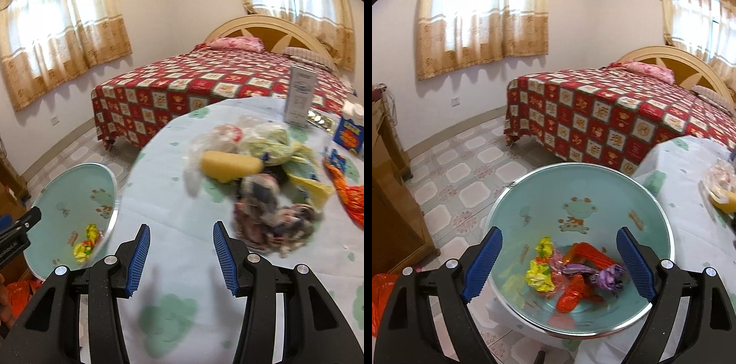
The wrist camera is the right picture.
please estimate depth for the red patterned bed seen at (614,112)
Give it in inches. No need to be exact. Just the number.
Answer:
24
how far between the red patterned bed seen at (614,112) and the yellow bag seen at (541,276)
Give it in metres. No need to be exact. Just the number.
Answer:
0.61
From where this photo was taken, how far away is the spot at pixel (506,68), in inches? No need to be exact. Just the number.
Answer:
62
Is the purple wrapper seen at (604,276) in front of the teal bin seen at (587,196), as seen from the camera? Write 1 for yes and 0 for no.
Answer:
1
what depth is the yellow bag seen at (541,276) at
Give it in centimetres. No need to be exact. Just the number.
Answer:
26
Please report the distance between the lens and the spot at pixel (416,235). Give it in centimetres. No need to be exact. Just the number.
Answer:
54
